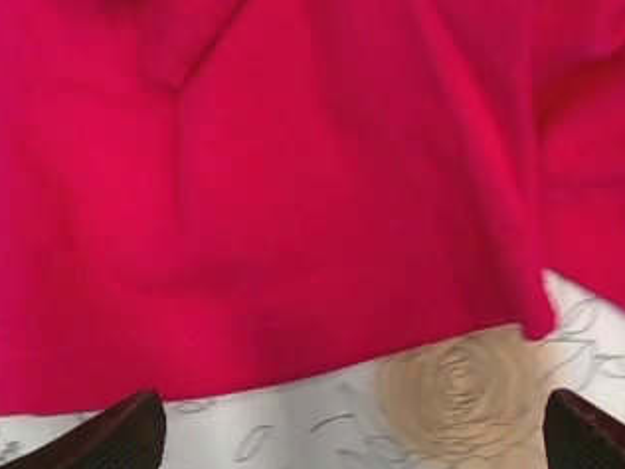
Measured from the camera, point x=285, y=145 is 0.19 m away.
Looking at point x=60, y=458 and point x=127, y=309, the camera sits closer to point x=60, y=458.
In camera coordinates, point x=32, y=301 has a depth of 0.21 m.
